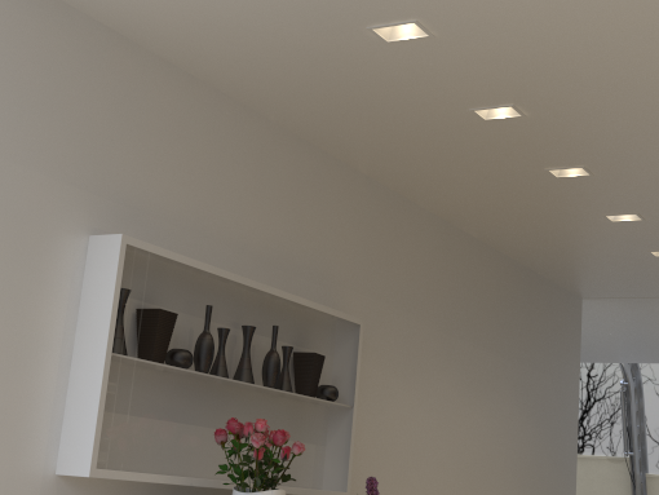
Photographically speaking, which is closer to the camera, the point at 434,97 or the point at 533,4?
the point at 533,4

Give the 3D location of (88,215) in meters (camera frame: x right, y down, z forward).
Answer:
(-0.95, -0.13, 4.56)

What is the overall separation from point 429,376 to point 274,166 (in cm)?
203

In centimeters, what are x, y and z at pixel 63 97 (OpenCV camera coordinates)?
(-103, -58, 447)

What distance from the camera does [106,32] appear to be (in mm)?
4685

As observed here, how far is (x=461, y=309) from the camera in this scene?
7.51 meters

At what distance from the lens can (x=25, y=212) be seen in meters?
4.28

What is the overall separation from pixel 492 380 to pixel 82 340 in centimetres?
406

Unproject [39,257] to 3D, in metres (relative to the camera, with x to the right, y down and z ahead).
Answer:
(-1.08, 0.04, 4.33)

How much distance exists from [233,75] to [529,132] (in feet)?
4.82

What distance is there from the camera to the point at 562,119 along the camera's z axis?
529 centimetres

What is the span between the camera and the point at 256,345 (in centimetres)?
522

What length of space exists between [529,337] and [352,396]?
292cm

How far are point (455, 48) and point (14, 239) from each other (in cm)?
186

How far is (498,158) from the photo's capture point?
596 centimetres

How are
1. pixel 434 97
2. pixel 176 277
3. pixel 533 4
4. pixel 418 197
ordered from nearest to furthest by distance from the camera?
pixel 533 4
pixel 176 277
pixel 434 97
pixel 418 197

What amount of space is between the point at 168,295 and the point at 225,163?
0.89 metres

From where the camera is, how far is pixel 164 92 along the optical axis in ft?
16.4

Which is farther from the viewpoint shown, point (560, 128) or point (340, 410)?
point (340, 410)

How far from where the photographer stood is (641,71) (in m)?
4.64

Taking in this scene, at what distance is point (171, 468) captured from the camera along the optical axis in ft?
15.4

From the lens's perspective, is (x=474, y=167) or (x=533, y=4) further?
(x=474, y=167)

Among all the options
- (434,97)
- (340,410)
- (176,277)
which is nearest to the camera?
(176,277)
